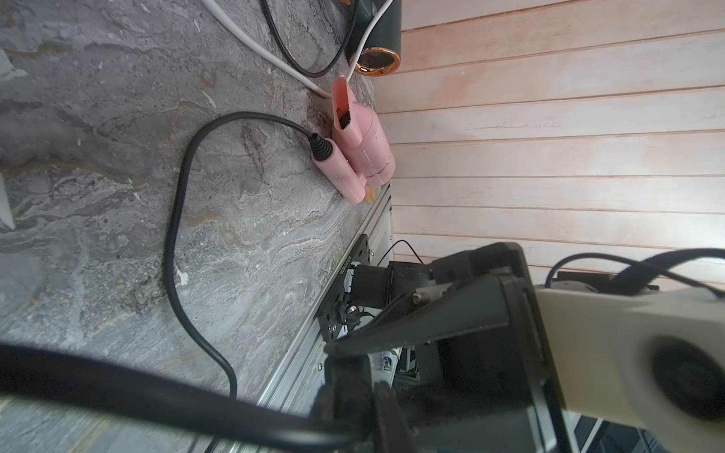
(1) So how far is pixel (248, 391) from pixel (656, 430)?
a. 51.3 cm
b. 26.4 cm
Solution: b.
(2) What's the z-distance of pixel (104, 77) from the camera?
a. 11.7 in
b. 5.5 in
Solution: b.
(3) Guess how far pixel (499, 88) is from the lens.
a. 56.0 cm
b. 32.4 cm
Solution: a.
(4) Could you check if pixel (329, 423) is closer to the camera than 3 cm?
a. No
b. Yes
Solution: a.
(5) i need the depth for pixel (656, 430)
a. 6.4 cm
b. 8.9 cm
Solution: b.
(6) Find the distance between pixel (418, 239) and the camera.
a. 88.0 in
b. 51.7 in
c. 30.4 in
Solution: c.
